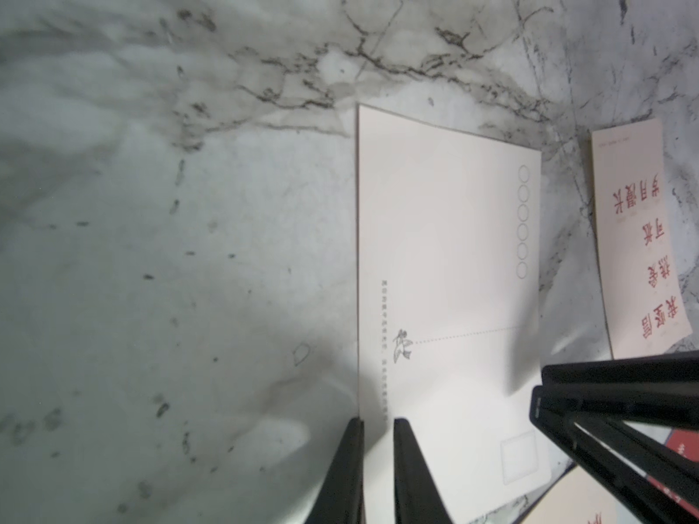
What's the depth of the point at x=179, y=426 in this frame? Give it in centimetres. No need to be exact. Close to 7 centimetres.
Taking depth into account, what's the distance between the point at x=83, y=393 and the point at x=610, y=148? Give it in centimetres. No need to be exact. 22 centimetres or so.
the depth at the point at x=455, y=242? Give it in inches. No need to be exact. I'd say 4 inches.
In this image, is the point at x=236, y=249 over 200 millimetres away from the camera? no
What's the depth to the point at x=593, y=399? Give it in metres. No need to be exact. Around 0.10 metres.
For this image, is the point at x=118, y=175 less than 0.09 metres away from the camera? yes
